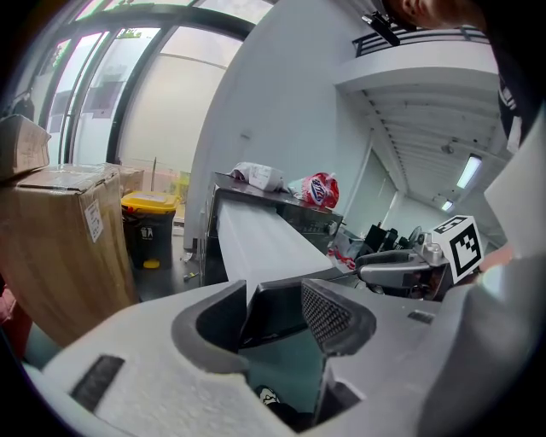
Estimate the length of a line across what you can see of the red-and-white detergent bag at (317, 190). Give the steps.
True size ~ 27.0 cm
Edge pixels: (288, 190), (338, 190)
Size in the image = 338 - 288 = 50 px
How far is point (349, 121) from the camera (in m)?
1.43
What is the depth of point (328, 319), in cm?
7.0
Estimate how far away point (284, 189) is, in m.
0.71
